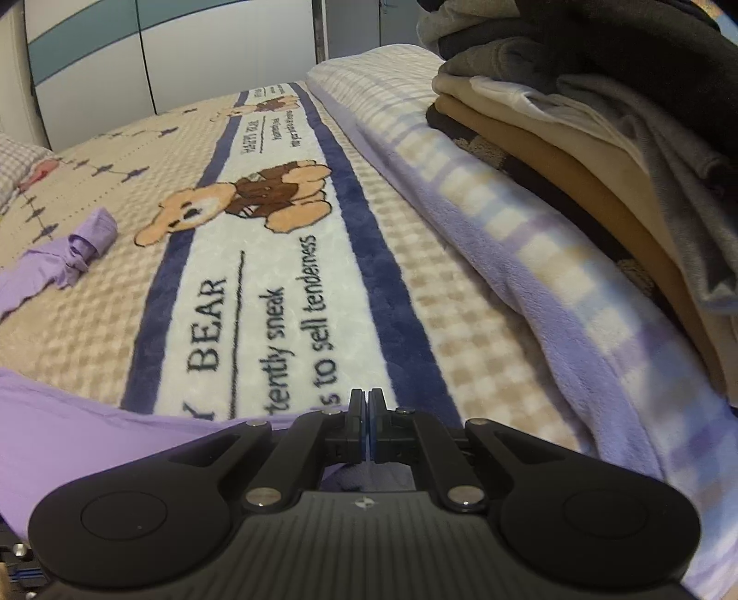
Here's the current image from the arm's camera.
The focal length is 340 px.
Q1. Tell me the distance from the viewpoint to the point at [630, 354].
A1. 139 millimeters

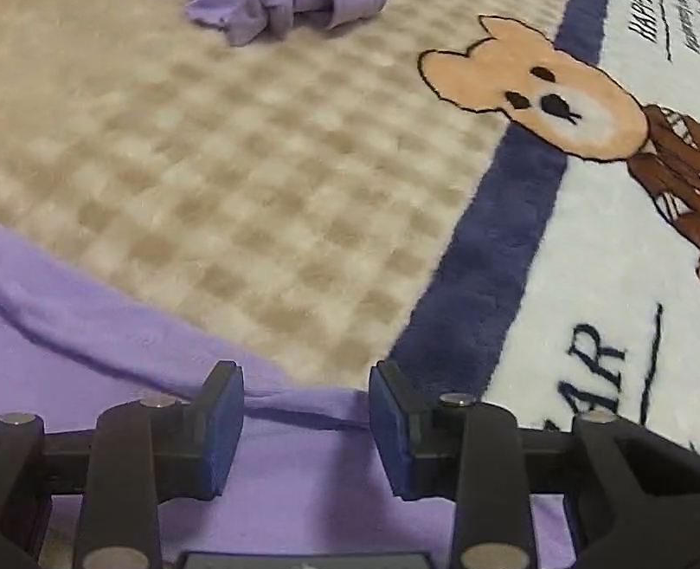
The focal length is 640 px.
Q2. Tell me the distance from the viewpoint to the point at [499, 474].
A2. 78 millimeters

